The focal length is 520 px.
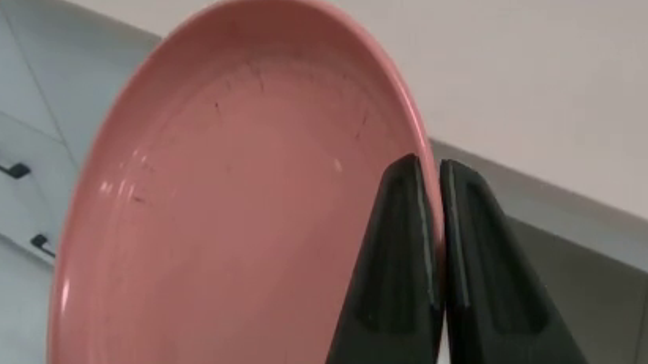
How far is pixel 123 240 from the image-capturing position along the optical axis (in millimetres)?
213

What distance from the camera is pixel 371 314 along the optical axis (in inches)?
3.40

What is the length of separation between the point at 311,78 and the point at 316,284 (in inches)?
2.54

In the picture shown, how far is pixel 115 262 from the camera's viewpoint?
213mm

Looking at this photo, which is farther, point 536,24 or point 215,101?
point 536,24

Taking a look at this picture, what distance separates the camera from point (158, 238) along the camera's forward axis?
205 mm

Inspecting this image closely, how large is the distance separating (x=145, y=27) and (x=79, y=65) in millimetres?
106

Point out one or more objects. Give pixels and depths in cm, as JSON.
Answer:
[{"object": "plate", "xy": [221, 237], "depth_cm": 18.7}]

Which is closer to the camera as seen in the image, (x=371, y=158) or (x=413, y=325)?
(x=413, y=325)

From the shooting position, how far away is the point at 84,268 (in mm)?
212

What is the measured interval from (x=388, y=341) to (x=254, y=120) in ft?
0.38

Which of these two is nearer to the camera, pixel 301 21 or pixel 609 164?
pixel 301 21

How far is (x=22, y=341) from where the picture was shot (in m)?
1.15

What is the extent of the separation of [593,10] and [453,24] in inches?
6.91

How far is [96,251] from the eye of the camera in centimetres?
21.4

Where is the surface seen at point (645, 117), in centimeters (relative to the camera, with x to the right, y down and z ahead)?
(26.0, -5.3, 38.8)

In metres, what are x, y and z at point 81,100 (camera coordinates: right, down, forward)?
(-0.255, -0.087, 0.588)

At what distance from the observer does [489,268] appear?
92 millimetres
